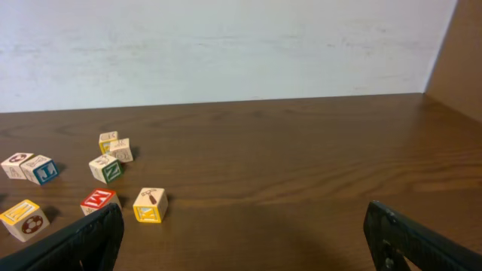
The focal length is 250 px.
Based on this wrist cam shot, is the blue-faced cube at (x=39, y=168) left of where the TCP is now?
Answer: yes
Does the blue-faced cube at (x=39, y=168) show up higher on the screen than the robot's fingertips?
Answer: yes
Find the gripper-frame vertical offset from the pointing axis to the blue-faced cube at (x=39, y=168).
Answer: 12.0 cm down
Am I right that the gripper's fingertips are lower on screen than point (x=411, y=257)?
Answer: no
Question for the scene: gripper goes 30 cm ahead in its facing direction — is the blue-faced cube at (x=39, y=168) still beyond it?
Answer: no
